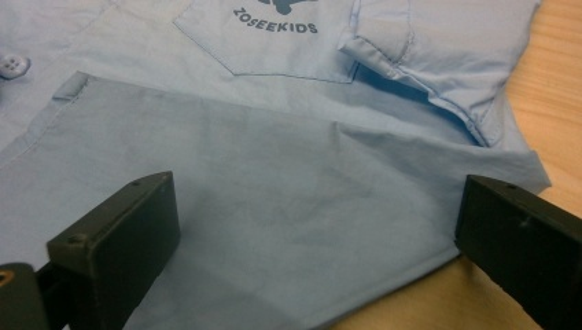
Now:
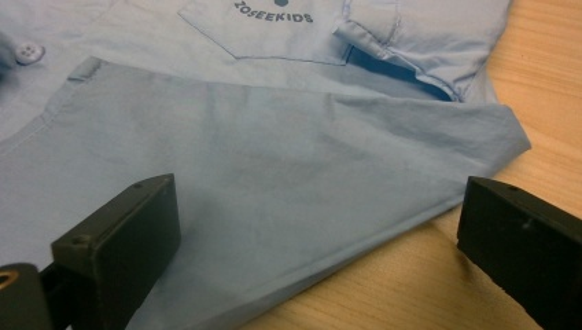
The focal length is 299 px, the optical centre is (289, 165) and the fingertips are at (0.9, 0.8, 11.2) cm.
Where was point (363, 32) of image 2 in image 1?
[372, 49]
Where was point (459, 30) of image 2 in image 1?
[477, 49]
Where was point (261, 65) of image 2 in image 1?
[261, 82]
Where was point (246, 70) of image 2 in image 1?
[245, 88]
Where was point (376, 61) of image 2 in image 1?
[386, 80]
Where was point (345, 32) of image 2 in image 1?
[352, 49]
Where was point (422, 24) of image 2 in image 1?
[437, 41]
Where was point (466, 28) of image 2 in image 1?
[484, 45]
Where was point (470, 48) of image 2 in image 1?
[488, 69]
